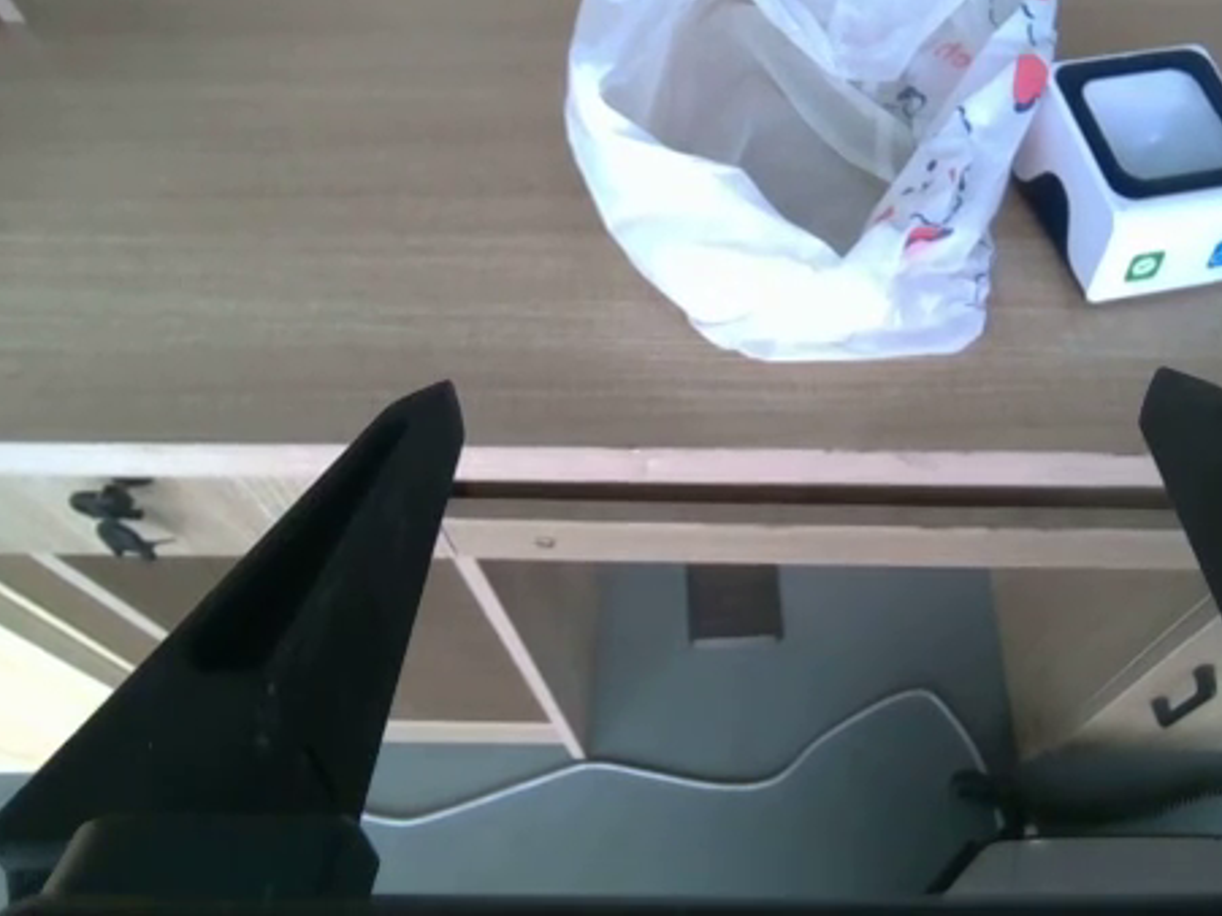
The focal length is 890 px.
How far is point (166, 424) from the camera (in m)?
0.40
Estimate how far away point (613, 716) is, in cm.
104.8
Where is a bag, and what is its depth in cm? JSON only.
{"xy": [808, 74], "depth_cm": 52.9}
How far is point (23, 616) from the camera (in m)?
0.64
